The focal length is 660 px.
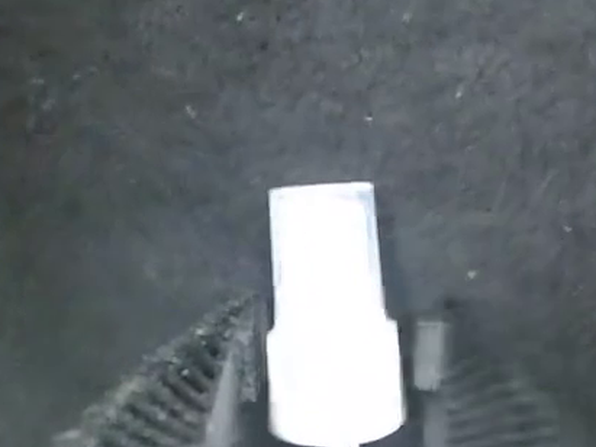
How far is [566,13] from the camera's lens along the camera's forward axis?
11.5 centimetres

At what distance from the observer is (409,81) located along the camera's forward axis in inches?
4.60

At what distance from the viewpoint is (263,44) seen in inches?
4.62

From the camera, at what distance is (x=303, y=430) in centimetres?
10.7

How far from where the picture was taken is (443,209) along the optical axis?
119 millimetres

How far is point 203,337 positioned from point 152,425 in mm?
19

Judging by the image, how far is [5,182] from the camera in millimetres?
122

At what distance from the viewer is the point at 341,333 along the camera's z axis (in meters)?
0.108

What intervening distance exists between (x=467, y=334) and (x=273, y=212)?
0.040 metres

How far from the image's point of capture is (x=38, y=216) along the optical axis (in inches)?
4.81

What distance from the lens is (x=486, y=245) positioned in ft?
0.391

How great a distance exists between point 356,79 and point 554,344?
0.061 meters

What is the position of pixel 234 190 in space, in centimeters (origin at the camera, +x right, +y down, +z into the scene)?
(-1.2, -0.6, 12.0)

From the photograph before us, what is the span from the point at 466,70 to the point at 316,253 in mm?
42

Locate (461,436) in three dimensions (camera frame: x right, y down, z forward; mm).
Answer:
(23, 30, 91)

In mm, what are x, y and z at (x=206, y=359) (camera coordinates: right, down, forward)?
(-15, 22, 105)

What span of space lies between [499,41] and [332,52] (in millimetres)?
29

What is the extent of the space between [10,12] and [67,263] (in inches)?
1.80
